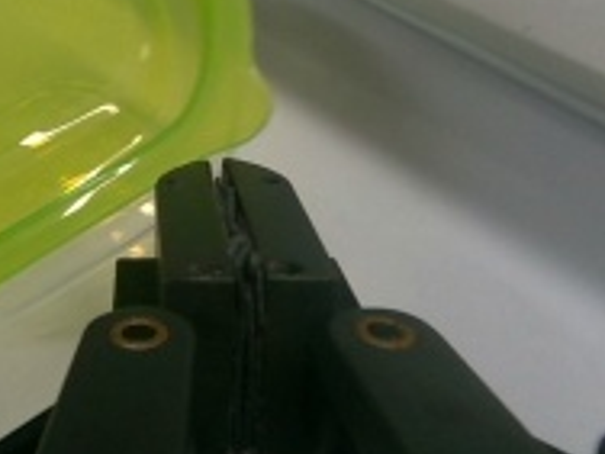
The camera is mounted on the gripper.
Query: Tell me if the spot at (545, 252) is nearer to the camera than 400 millimetres. Return a boolean.
Result: true
Query: In this picture, how far from the camera is the spot at (510, 378)? Answer in mm. No need to be exact. Write numbers in words.
Result: one hundred fifty-eight millimetres
Query: In this picture, how far from the camera is the spot at (362, 120)? Answer in mm. No need to be exact. Write numbers in words.
Result: one hundred eighty-seven millimetres
Query: Depth estimate for the spot at (587, 207), please. Answer in mm. No need to be exact. Write numbers in words.
Result: one hundred seventy-seven millimetres
Query: What's the z-distance of the spot at (584, 188) from the camera? Answer in mm. No need to be exact. Write numbers in words.
Result: one hundred seventy-nine millimetres
Query: How much distance separates the camera from the spot at (461, 127)? Answer in mm. No need to be exact. Write numbers in words.
Result: one hundred eighty-six millimetres
